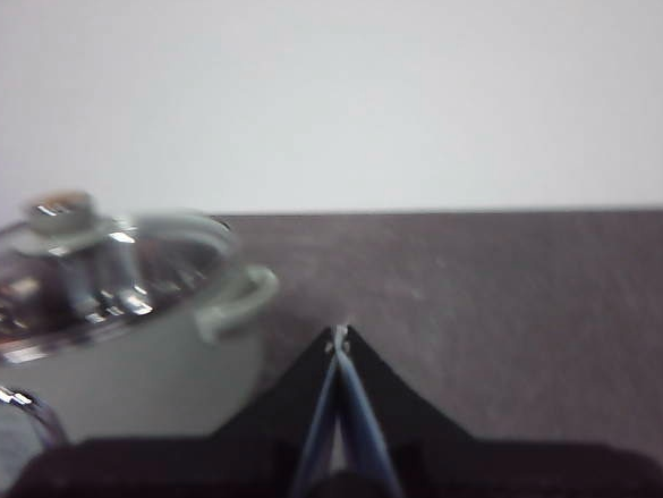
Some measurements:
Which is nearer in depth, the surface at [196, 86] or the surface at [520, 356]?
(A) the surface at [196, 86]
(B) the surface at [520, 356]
(B)
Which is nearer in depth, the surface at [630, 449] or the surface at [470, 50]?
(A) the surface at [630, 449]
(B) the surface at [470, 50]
(A)
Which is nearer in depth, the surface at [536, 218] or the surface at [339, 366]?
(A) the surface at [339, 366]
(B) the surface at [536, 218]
(A)
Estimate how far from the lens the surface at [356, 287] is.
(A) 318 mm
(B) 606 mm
(B)
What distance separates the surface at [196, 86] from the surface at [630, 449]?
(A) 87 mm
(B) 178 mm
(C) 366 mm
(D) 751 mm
(D)
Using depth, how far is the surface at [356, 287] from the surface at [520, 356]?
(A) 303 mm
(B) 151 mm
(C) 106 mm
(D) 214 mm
(D)
